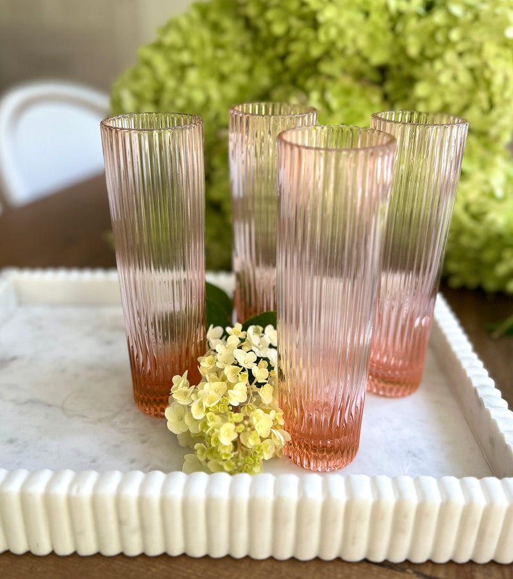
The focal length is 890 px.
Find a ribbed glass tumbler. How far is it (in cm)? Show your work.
Location: (327, 282)
Edge pixels: (317, 470), (335, 128)
Span in the image = √((335 − 317)² + (470 − 128)²) = 342 px
True span ≈ 15.8 cm
Depth = focal length × true span / span in the image = 890 × 15.8 / 342 = 41.1 cm
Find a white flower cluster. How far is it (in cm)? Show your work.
Location: (231, 403)
Edge pixels: (217, 471), (250, 326)
Span in the image = √((250 − 217)² + (471 − 326)²) = 149 px
True span ≈ 7.4 cm
Depth = focal length × true span / span in the image = 890 × 7.4 / 149 = 44.2 cm
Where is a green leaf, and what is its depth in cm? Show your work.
Location: (217, 307)
Edge pixels: (211, 284), (223, 328)
Span in the image = √((223 − 211)² + (328 − 284)²) = 46 px
True span ≈ 2.7 cm
Depth = focal length × true span / span in the image = 890 × 2.7 / 46 = 52.2 cm
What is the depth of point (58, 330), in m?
0.60
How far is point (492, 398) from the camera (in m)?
0.47
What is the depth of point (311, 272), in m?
0.41
